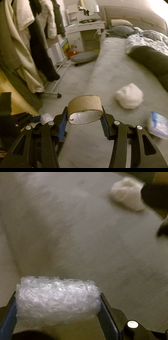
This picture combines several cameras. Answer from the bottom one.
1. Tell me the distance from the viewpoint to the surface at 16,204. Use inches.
Somewhere near 13 inches.
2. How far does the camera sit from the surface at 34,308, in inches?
It's about 3 inches away.
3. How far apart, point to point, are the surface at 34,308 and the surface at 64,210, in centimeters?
Best guess: 17 centimeters.
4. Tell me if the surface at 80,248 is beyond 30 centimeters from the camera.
no
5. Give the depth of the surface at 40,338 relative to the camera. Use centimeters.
Roughly 22 centimeters from the viewpoint.
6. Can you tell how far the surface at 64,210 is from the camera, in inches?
I'd say 8 inches.
